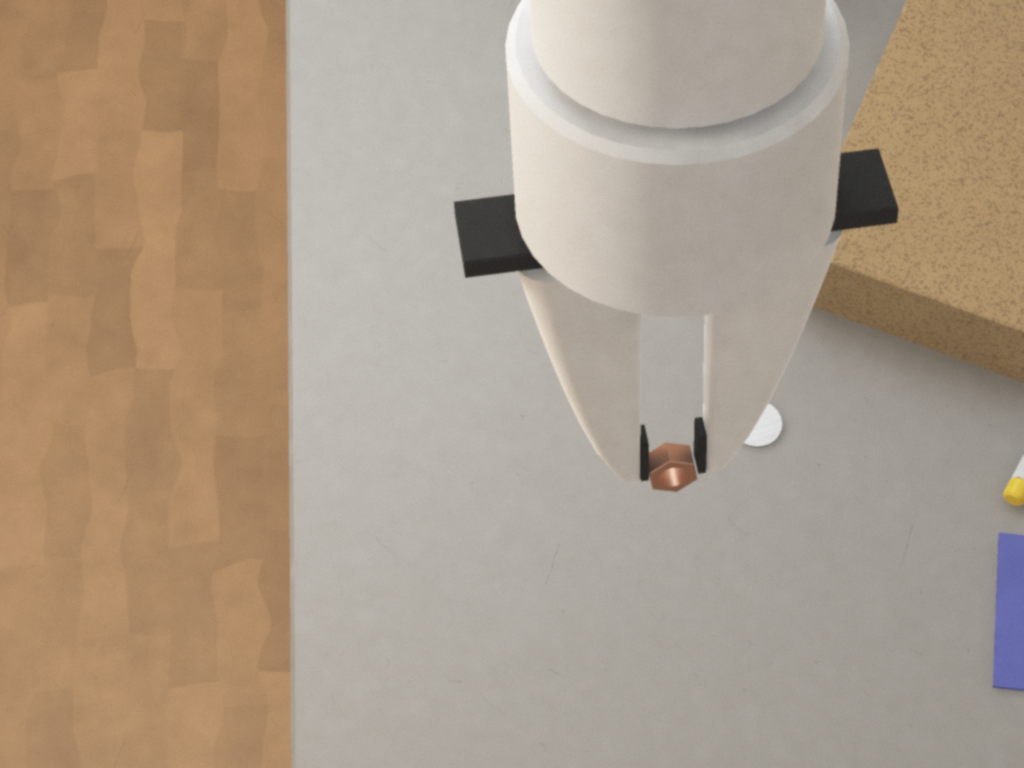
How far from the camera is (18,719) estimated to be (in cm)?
174.3

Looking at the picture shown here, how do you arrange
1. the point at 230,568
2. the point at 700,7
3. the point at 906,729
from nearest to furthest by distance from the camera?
1. the point at 700,7
2. the point at 906,729
3. the point at 230,568

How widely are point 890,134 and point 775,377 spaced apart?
0.451 metres

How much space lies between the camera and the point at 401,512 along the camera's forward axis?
1010 millimetres

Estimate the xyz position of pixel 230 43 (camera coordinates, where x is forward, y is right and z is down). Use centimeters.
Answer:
(202.5, -24.1, -29.2)

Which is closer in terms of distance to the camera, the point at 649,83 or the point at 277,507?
the point at 649,83

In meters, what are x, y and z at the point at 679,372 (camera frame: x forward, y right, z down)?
(1.039, 0.074, -0.005)

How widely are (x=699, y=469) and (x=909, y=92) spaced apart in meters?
0.449

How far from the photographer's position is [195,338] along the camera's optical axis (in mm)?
1890

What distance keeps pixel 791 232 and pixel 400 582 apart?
0.480 meters

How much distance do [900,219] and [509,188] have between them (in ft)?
0.594

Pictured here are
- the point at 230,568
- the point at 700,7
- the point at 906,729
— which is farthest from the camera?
the point at 230,568

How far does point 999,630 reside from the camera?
978mm

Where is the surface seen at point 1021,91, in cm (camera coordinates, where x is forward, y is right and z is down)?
(105.5, 22.8, -13.1)

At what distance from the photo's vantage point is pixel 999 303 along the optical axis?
1.005 meters

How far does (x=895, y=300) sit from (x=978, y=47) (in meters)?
0.133

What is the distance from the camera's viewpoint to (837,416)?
1.028m

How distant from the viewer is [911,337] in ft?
3.413

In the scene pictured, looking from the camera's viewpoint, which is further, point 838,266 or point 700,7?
point 838,266

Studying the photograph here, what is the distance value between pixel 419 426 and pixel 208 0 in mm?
1099

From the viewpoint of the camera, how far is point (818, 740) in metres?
0.959

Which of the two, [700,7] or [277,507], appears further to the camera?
[277,507]

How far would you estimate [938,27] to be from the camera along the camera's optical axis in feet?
3.517
